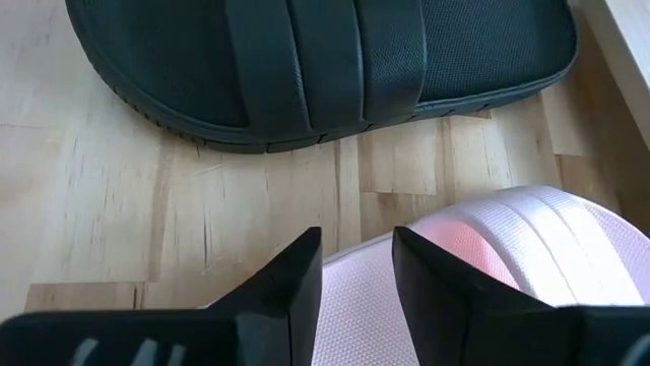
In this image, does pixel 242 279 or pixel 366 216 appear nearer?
pixel 242 279

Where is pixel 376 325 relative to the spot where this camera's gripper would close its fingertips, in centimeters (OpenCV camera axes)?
(0.7, 3.6, 1.7)

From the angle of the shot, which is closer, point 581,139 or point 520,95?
point 520,95

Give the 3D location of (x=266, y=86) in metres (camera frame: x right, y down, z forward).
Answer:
(-0.025, -0.037, 0.126)

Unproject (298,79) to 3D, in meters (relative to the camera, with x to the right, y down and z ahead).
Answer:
(-0.013, -0.040, 0.126)

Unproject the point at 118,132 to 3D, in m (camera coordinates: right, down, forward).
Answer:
(-0.096, -0.023, 0.147)

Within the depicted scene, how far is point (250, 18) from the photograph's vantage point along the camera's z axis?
0.404ft

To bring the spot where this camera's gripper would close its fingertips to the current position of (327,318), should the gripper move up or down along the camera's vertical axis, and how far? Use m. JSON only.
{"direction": "down", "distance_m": 0.031}

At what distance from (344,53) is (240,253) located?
0.095 metres

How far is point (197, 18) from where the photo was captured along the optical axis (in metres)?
0.140

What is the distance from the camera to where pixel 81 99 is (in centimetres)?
14.6

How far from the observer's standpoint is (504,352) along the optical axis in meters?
0.050

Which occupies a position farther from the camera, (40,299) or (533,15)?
(533,15)

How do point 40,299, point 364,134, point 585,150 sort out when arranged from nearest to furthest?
point 40,299
point 364,134
point 585,150

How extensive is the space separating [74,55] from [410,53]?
0.151 m

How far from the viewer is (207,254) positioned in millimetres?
144

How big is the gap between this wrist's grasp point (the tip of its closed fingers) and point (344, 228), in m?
0.054

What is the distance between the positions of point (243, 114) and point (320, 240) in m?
0.071

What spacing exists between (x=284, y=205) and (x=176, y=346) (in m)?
0.122

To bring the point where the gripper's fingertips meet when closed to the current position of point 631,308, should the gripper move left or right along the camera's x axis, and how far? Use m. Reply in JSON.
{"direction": "right", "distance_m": 0.022}

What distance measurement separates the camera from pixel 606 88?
9.34 inches

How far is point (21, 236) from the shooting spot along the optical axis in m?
0.128

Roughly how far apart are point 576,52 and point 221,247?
0.743ft

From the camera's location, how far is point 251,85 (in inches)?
4.94

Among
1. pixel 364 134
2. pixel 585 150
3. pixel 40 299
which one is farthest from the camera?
pixel 585 150

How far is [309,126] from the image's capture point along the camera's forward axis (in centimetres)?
14.3

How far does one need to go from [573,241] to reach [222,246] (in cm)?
14.9
